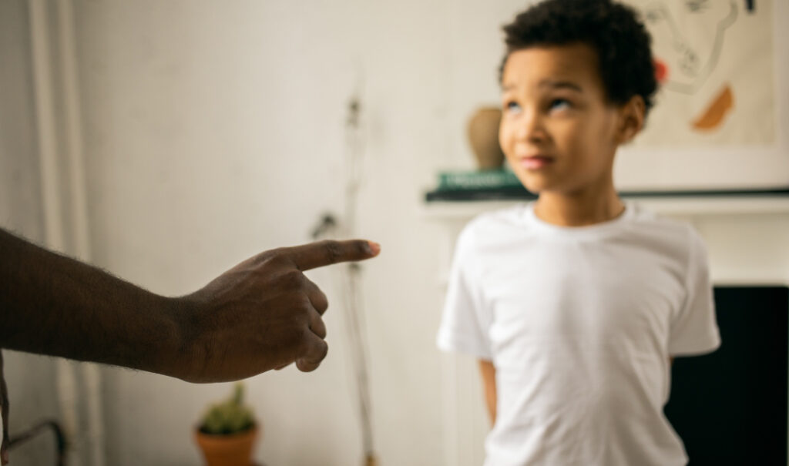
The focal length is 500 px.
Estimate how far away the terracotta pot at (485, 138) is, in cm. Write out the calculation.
Opposite edges: (483, 106), (487, 170)
Real size ≈ 15.8 cm
Size in pixels = √((487 - 483)² + (170 - 106)²) = 64 px
Depth = focal length × real size / size in pixels = 500 × 15.8 / 64 = 123.4 cm
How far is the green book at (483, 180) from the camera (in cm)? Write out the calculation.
Opposite edges: (436, 184), (519, 180)
Real size ≈ 20.4 cm
Size in pixels = √((519 - 436)² + (184 - 180)²) = 83 px
Depth = focal length × real size / size in pixels = 500 × 20.4 / 83 = 122.9 cm
